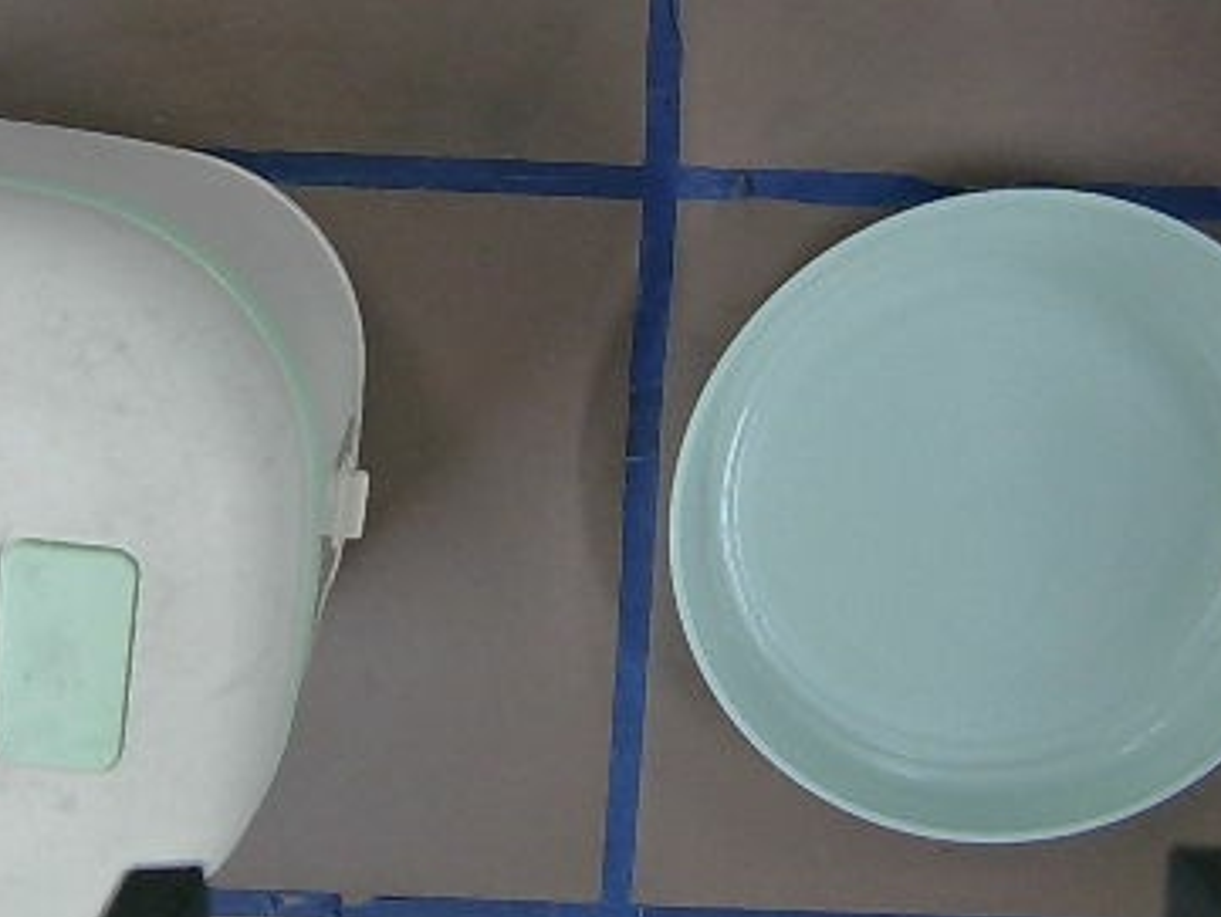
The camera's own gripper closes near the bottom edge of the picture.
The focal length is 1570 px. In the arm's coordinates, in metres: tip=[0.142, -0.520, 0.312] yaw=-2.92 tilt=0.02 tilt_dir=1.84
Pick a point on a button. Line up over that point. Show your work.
Button: at (59, 651)
Going straight down, the gripper lands at: (602, 370)
Offset right in the picture ≈ -0.108 m
Offset up in the picture ≈ -0.021 m
Picture right, in the arm's axes = (cos(yaw), sin(yaw)) = (cos(-2.92), sin(-2.92)) = (-0.976, -0.220)
Picture up, in the arm's axes = (-sin(yaw), cos(yaw)) = (0.220, -0.976)
Move = offset right × picture right + offset up × picture up = -0.108 × (-0.976, -0.220) + (-0.021) × (0.220, -0.976) = (0.101, 0.044) m
Target = tip + move = (0.142, -0.520) + (0.101, 0.044) = (0.243, -0.476) m
Distance to move = √(0.101² + 0.044²) = 0.110 m
Lined up before moving (within 0.02 m)? 0.110 ≥ 0.02, so no
